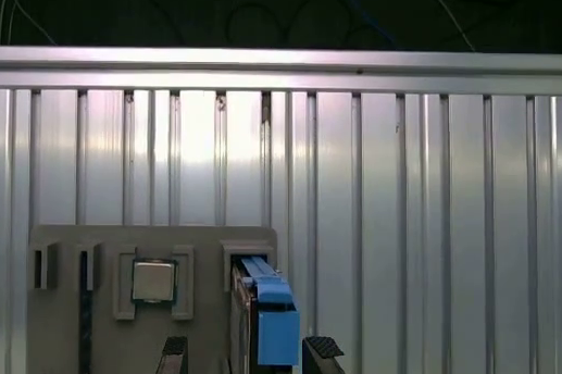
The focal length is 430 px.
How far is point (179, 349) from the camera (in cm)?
14.2
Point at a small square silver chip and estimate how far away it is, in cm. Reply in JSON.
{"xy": [152, 275], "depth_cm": 34.9}
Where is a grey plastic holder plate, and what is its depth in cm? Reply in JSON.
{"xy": [130, 329], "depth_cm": 35.8}
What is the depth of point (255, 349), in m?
0.214
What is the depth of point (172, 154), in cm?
37.8
